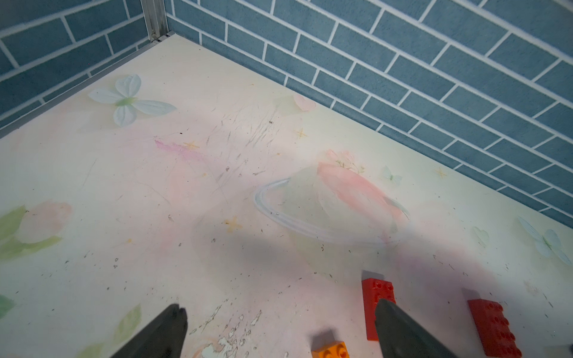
For the jaws to reach the orange lego near (331, 347), they need to travel 5 centimeters to the right, 14 centimeters down and 5 centimeters forward.
The fingertips would draw even with the red lego brick near (492, 325) after a forward move of 10 centimeters.
To face the red lego brick near (492, 325) head-on, the hand should translate 28 centimeters to the right and 18 centimeters down.
